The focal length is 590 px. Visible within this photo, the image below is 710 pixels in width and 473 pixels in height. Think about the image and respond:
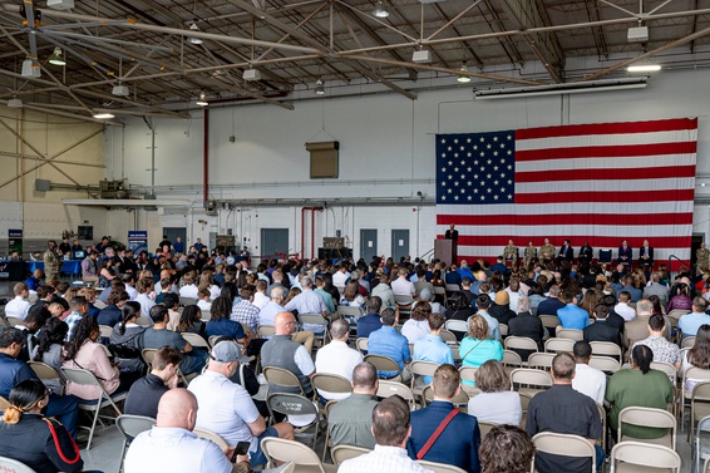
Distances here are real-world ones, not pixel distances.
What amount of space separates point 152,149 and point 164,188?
6.58 feet

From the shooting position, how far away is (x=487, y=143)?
20.5 meters

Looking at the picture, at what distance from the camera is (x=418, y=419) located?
361 cm

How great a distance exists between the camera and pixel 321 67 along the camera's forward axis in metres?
21.7

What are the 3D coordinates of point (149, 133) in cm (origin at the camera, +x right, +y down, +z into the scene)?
(-959, -491, 2853)

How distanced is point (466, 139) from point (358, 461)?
1910cm

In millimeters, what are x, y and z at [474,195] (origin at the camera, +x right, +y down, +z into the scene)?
(4354, -1504, 20781)

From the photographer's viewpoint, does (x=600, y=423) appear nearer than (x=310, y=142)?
Yes

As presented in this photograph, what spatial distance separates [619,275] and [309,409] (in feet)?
34.9

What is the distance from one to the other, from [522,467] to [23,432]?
2.88m

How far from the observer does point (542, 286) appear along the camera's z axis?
1032 centimetres

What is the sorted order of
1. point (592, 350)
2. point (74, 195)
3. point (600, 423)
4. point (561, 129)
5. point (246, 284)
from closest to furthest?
point (600, 423) < point (592, 350) < point (246, 284) < point (561, 129) < point (74, 195)

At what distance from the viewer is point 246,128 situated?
26.1 metres

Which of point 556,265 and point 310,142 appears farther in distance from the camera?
point 310,142

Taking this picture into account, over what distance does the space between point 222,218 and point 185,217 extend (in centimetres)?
207

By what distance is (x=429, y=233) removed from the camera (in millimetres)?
22175

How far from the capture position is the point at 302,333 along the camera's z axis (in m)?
7.17

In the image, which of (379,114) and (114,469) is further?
(379,114)

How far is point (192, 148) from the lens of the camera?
90.2 ft

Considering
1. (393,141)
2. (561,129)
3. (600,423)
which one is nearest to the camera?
(600,423)

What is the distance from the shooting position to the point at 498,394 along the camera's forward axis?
13.6 feet

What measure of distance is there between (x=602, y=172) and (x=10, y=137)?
23.9m

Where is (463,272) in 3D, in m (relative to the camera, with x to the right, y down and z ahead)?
(2.48, 0.81, 13.11)
